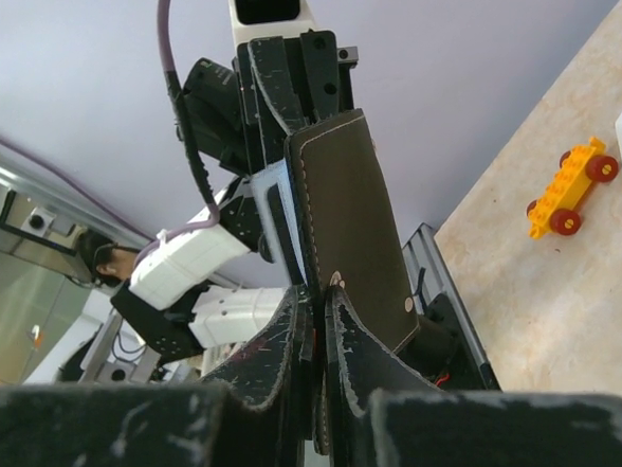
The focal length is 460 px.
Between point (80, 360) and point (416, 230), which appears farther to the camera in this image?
point (416, 230)

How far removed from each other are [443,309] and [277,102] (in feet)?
1.404

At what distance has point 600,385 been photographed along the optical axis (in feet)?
1.151

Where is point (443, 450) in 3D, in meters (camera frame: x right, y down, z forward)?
(0.009, 0.015, 0.031)

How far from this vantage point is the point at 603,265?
1.326 feet

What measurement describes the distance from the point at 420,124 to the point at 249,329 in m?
0.423

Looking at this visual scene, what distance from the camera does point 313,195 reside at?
0.141 metres

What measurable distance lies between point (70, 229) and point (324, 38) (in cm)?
70.9

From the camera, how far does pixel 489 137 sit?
73.0 cm

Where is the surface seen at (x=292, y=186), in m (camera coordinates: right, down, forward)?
(-0.005, -0.014, 0.139)

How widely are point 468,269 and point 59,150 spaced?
684 mm

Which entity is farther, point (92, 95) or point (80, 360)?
point (92, 95)

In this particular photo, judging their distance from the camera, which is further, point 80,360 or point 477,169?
point 477,169

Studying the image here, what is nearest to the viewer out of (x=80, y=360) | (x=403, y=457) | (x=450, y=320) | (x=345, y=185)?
(x=403, y=457)

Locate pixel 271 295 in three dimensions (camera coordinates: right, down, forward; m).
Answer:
(-0.047, 0.075, 0.552)

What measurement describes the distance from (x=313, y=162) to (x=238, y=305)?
432 mm

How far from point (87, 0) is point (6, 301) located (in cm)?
425.7

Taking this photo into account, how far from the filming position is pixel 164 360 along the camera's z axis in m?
0.590

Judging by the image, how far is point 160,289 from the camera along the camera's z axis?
0.526 meters

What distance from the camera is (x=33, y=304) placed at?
4094mm

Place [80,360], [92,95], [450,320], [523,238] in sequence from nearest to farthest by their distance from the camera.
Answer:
[523,238] < [450,320] < [80,360] < [92,95]

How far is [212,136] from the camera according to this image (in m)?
0.366

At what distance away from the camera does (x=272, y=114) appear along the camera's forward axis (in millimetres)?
274
